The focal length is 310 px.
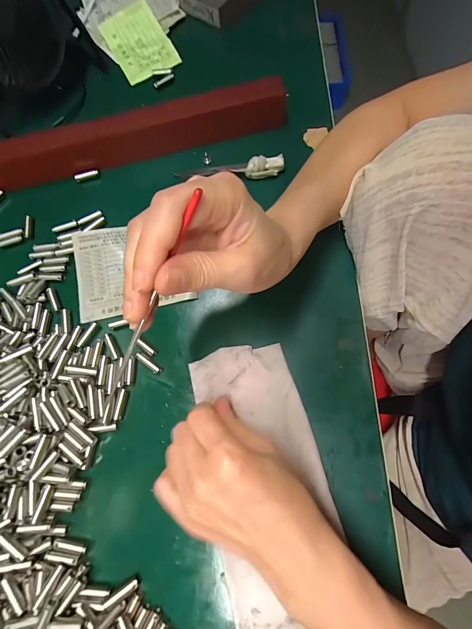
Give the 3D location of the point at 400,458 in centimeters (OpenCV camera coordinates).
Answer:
(21.5, 18.8, 41.1)

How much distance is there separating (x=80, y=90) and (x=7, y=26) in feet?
0.25

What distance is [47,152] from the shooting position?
0.31 meters

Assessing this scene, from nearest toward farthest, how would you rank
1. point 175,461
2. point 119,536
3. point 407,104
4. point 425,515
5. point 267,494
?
point 267,494 → point 175,461 → point 119,536 → point 407,104 → point 425,515

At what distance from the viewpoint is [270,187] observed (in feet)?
1.05

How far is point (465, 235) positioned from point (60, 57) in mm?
434

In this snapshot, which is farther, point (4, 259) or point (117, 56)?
point (117, 56)

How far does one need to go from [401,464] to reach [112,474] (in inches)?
14.07

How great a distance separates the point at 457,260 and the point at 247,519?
204 mm

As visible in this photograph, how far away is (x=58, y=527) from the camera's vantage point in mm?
236

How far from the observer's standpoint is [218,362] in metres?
0.26

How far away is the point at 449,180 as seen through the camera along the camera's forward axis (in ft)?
0.60

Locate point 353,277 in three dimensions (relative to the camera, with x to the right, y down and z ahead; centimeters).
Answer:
(10.5, -3.3, 28.1)

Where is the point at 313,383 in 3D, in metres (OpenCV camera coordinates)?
(0.063, 0.056, 0.256)

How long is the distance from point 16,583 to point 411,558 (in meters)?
0.41

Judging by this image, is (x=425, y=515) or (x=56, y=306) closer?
(x=56, y=306)

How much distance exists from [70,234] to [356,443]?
0.31 metres

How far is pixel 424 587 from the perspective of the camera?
1.244ft

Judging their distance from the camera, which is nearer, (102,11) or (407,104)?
(407,104)

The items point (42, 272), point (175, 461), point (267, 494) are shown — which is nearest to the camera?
point (267, 494)

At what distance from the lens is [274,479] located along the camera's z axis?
0.19 metres

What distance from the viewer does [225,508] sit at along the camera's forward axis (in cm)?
17.6

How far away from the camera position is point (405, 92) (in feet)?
0.88
